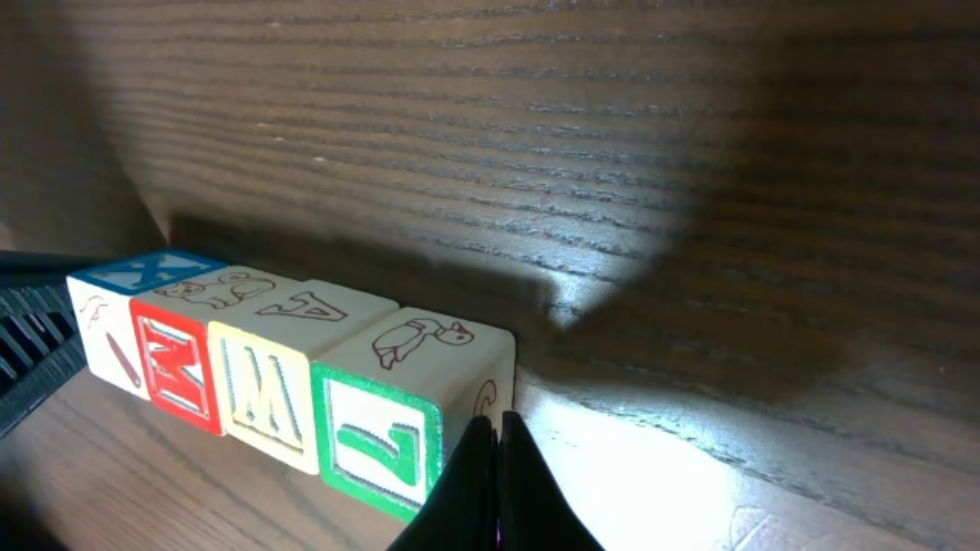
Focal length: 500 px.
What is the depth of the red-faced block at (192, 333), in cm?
12.4
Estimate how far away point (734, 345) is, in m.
0.088
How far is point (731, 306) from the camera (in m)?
0.086
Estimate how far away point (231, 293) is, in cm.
12.2
